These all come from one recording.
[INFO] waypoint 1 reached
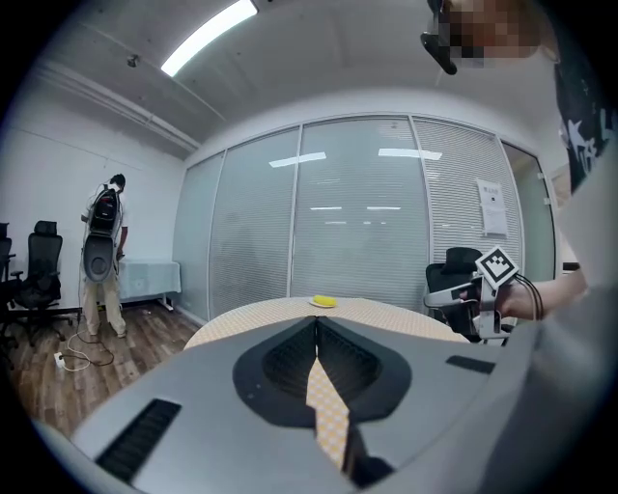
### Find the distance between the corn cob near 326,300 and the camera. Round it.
80 cm

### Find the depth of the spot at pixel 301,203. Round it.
122 cm

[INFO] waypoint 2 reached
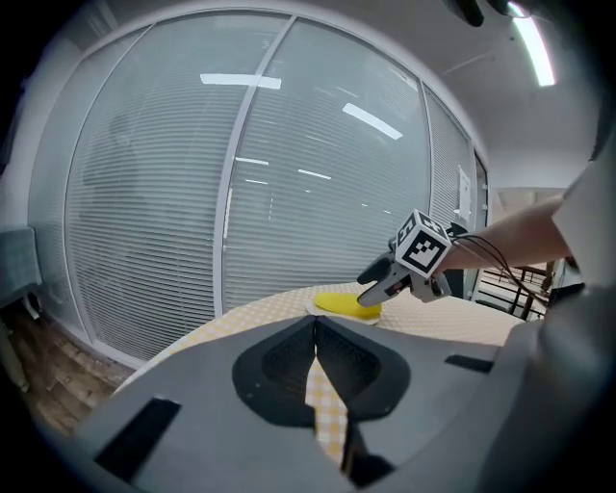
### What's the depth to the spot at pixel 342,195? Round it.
59 cm

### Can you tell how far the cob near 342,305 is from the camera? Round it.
31 cm

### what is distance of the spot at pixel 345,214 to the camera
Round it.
60 cm

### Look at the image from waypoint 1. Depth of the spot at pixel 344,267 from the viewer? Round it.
108 cm

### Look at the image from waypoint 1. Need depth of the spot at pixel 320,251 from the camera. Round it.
115 cm

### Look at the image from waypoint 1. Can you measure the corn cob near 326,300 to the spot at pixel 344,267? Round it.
37 cm

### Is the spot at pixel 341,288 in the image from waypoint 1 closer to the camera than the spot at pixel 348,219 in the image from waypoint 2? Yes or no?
no

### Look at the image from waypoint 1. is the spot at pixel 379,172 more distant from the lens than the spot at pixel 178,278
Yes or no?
no

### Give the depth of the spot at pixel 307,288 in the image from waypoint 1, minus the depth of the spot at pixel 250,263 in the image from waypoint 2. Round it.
64 cm

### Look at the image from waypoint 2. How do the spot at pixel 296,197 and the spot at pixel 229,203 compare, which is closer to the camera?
the spot at pixel 229,203

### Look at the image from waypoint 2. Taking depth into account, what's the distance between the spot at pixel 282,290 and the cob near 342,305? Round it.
33 cm

